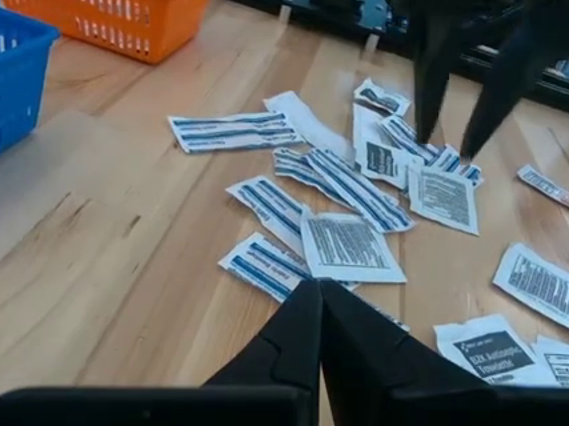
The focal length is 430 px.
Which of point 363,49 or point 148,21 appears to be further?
point 363,49

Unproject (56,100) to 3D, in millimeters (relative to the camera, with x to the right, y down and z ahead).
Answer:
(-144, -71, 273)

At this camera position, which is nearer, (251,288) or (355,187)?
(251,288)

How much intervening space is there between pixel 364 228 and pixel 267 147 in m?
0.09

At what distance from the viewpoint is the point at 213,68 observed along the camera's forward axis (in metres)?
0.37

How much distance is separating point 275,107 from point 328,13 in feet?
0.77

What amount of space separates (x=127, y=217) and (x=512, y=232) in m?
0.24

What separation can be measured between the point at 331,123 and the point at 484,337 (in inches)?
7.83

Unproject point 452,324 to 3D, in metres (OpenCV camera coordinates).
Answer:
(0.082, 0.054, 0.208)

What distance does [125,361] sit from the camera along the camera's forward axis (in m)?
0.16

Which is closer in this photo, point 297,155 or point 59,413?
point 59,413

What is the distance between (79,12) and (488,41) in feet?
1.45

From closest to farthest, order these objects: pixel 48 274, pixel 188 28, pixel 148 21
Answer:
1. pixel 48 274
2. pixel 148 21
3. pixel 188 28

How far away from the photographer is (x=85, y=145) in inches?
9.71

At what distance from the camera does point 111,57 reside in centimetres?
33.5

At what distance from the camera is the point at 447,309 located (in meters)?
0.22

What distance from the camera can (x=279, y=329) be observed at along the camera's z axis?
76 mm

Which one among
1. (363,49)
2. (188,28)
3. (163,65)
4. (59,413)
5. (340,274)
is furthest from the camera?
(363,49)

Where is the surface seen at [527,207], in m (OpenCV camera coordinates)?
(0.180, -0.004, 0.320)

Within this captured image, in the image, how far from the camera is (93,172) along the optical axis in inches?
9.07

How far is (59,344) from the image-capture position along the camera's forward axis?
155 millimetres

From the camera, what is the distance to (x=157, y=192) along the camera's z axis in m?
0.23

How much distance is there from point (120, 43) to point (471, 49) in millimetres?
406
